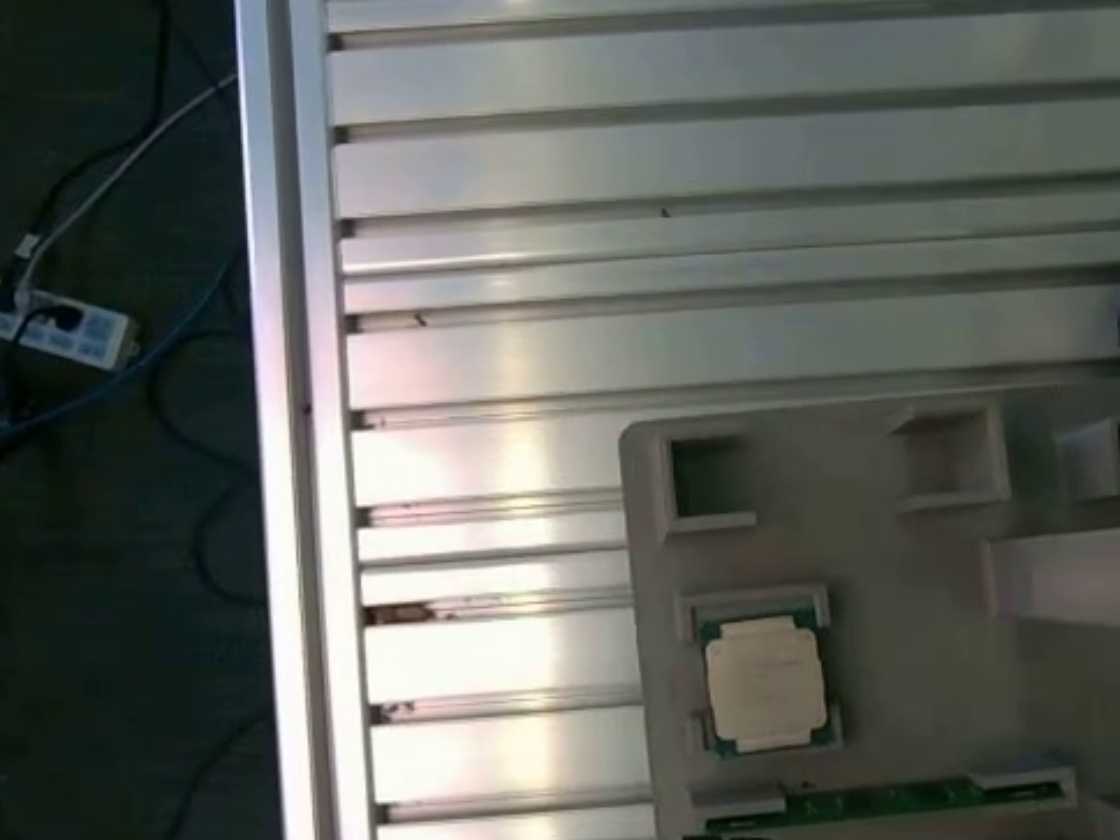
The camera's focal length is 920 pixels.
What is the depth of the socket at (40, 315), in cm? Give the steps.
Physical size ~ 7.5 cm
Edges: (31, 349), (48, 291)
Size in pixels = sqrt((48 - 31)**2 + (349 - 291)**2) = 60 px
Depth = focal length * physical size / size in pixels = 920 * 7.5 / 60 = 115.0 cm
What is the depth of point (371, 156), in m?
0.374
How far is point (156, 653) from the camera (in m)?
1.154
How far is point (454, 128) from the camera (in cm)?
37.7
